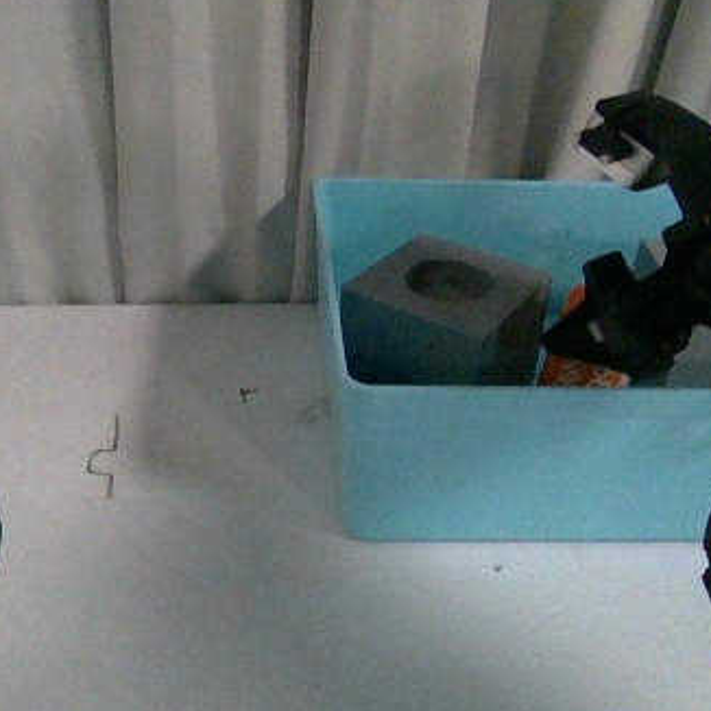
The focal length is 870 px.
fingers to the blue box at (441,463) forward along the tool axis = 24.1 centimetres.
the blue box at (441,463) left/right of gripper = Right.
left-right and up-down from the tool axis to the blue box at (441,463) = 7.9 centimetres right; 19.5 centimetres down.
